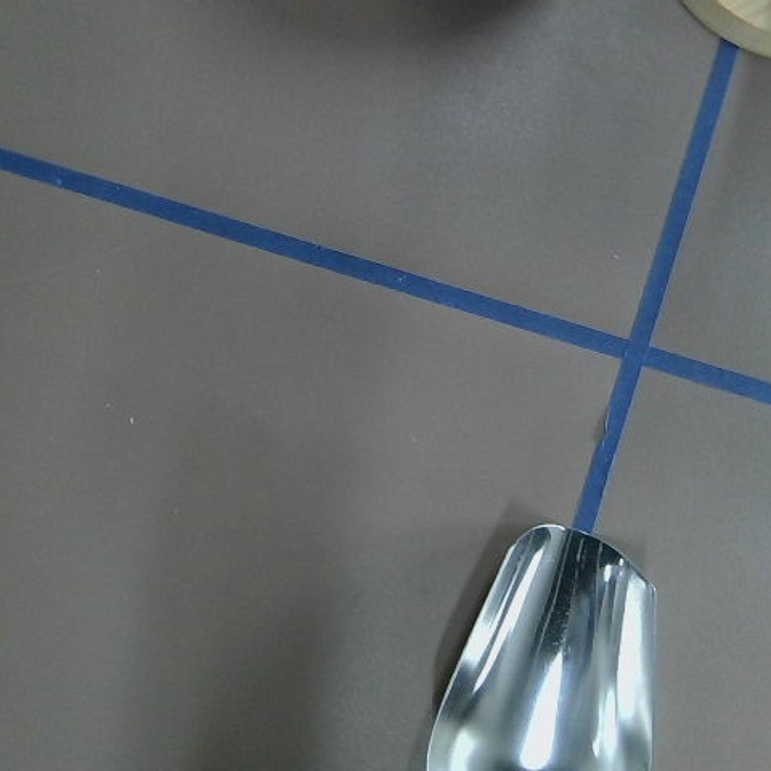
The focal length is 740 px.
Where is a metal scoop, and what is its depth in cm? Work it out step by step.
Position in the image: (551, 683)
Edges: (465, 648), (652, 648)
Apparent span = 652 - 465 = 187 px
Physical span ≈ 8.6 cm
Distance = focal length * physical span / apparent span = 740 * 8.6 / 187 = 34.0 cm
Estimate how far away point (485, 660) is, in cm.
33.0
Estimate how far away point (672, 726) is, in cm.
35.1
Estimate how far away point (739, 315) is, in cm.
35.6
